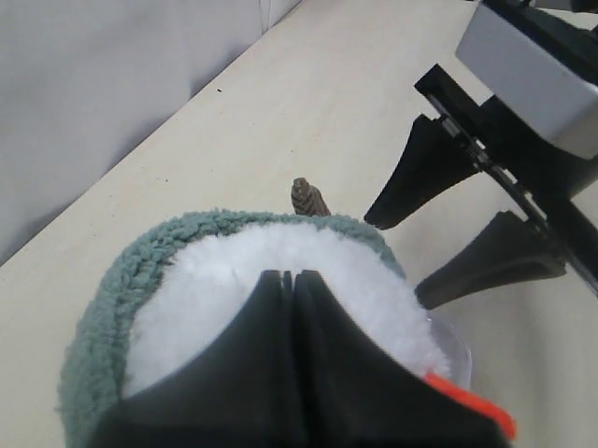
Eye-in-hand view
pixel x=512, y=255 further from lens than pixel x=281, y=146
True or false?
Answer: false
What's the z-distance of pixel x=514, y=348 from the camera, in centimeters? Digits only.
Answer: 31.3
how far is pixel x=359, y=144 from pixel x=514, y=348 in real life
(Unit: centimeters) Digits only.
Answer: 26.1
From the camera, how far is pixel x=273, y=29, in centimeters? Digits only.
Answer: 75.9
